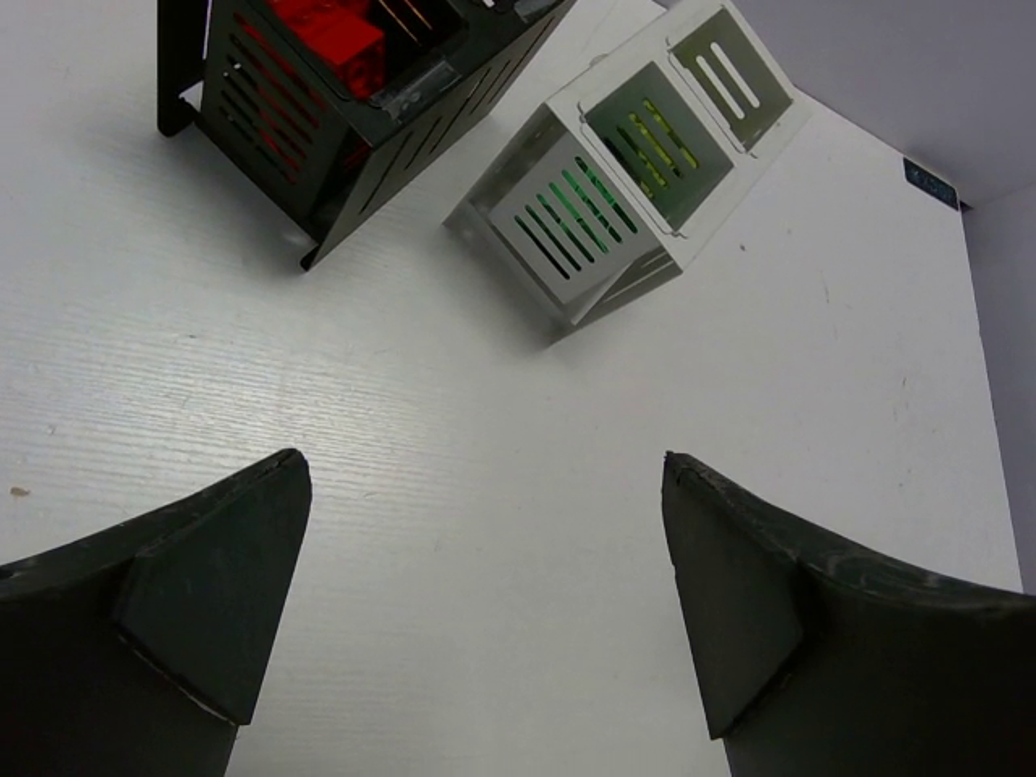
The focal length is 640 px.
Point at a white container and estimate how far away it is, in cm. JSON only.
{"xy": [588, 193], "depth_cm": 33.5}
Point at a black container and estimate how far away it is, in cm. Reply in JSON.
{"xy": [329, 154], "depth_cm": 28.3}
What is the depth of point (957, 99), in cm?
65.5
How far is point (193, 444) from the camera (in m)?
0.313
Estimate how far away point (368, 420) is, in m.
0.359
